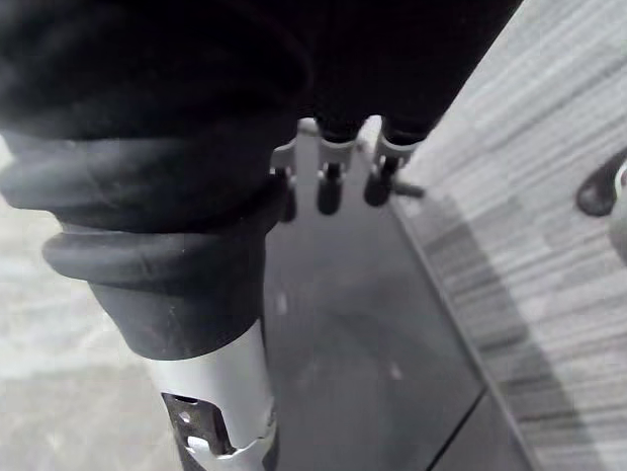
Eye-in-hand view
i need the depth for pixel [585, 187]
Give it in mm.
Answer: 474 mm
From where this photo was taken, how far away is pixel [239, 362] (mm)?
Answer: 81 mm
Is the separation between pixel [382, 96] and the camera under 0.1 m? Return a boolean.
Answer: True
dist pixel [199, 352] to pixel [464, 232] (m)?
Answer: 0.606 m
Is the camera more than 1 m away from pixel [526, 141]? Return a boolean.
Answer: False
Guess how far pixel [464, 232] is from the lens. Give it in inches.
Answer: 23.2 in
